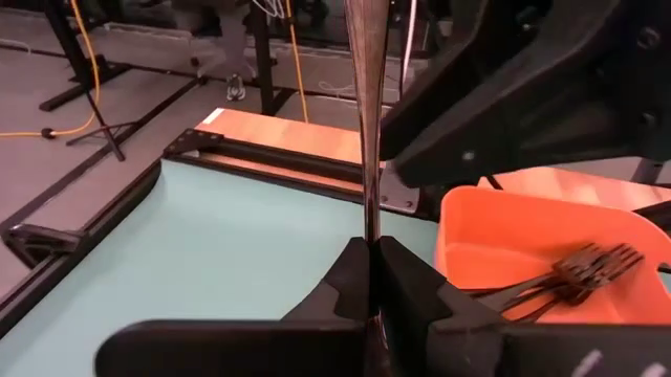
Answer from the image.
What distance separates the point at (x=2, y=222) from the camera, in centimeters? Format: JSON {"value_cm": 148.1}
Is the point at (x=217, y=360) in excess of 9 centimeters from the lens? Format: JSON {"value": false}
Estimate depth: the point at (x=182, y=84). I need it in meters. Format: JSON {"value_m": 2.441}
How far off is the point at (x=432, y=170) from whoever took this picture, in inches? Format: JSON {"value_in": 4.3}
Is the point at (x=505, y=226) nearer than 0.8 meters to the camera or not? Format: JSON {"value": true}
